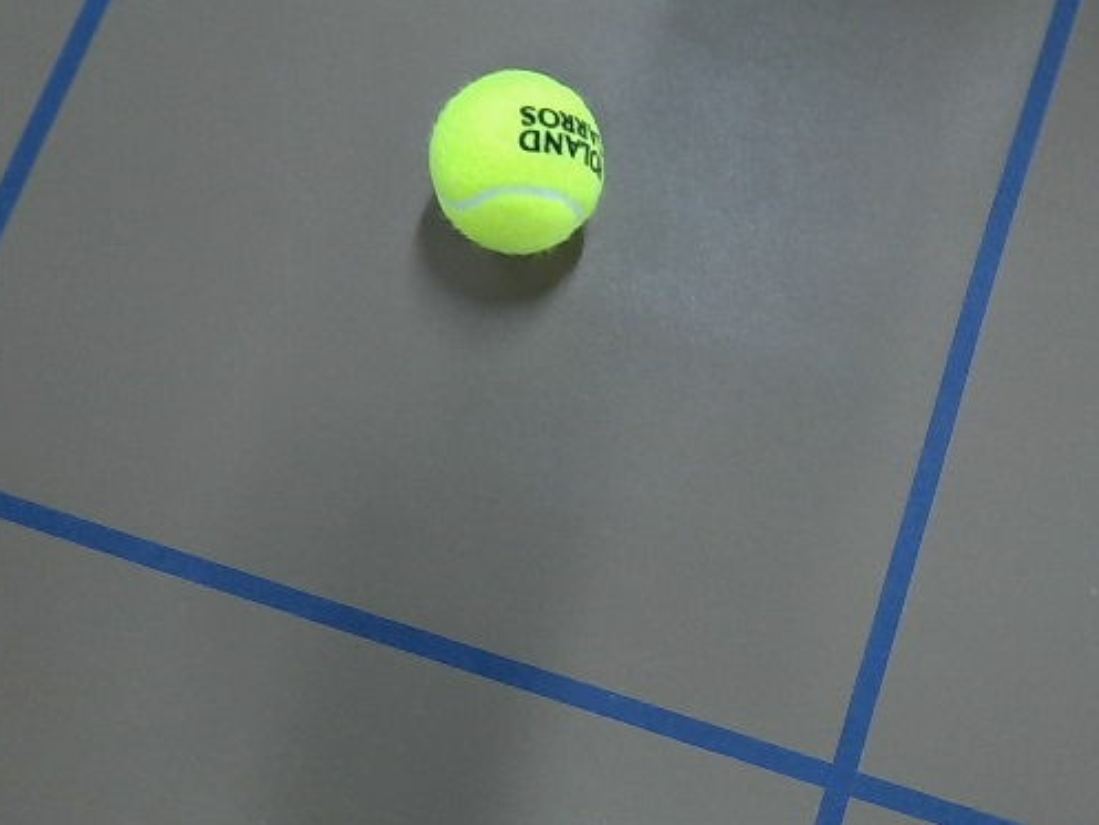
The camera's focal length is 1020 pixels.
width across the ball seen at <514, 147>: 6.6 cm.
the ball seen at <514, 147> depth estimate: 36.9 cm.
